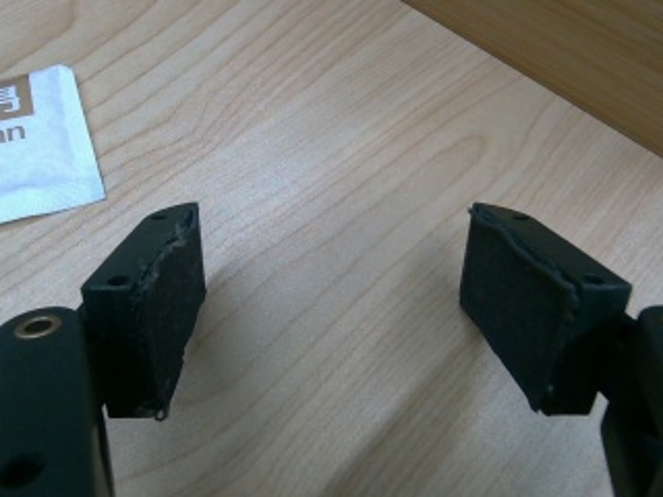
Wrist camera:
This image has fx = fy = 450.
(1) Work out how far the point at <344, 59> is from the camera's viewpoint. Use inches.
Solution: About 5.4 inches.
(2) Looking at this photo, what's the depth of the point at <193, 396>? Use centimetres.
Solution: About 9.3 centimetres.
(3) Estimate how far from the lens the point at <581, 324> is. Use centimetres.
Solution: About 6.5 centimetres.
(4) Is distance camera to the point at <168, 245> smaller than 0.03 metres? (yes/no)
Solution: No.
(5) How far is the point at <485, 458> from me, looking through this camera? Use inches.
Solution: About 3.6 inches.
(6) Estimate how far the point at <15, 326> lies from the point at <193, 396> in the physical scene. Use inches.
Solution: About 1.6 inches.
